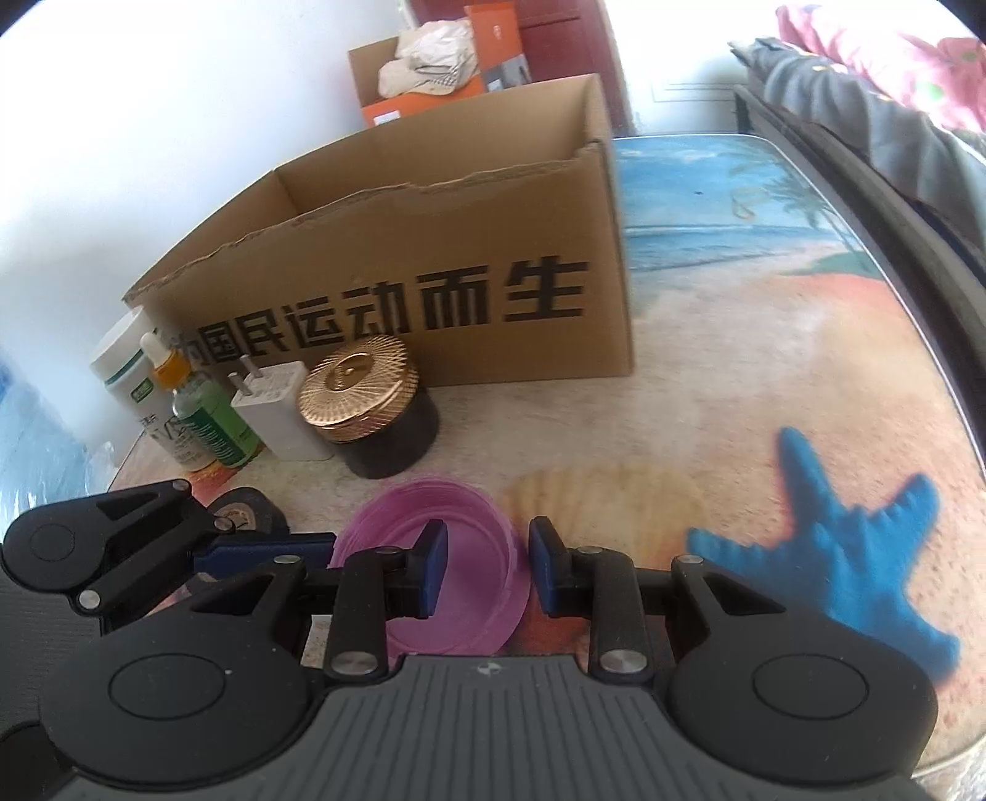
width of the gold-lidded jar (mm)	47
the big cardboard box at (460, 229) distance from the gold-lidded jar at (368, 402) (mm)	76
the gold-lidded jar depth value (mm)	180
